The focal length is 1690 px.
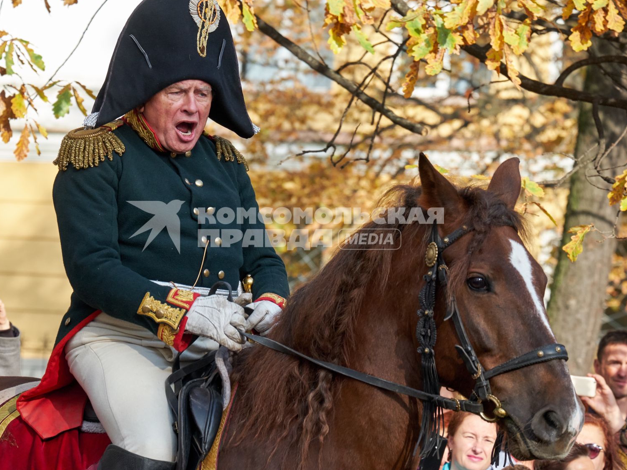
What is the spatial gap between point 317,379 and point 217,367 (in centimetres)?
39

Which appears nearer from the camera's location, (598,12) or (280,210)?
(598,12)

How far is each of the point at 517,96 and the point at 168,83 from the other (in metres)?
17.7

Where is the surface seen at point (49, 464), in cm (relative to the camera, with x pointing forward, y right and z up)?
(639, -100, -87)

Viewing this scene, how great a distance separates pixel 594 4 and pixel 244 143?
13549mm

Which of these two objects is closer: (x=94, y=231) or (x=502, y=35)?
(x=94, y=231)

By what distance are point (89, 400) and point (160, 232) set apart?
2.33 ft

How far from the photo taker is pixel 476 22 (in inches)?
378

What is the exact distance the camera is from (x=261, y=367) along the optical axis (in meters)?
6.11

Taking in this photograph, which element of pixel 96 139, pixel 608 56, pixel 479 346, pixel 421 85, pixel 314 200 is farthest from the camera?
pixel 314 200

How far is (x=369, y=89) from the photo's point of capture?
21.9m

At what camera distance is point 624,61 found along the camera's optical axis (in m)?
10.4

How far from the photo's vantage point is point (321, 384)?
5.85 meters

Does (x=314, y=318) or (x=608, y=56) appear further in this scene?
(x=608, y=56)

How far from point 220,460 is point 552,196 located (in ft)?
55.4

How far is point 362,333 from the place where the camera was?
19.5 feet

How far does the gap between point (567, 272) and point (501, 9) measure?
20.4ft

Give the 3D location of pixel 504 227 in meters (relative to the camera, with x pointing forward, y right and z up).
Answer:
(5.66, 0.64, 0.03)

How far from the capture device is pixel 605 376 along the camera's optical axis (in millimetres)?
12387

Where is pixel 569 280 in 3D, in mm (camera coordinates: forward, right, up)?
(14221, 2146, -379)

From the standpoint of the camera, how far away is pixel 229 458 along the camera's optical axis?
5.86m

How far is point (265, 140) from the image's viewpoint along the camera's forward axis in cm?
2211

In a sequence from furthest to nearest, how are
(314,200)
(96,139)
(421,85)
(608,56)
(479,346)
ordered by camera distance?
(314,200) → (421,85) → (608,56) → (96,139) → (479,346)
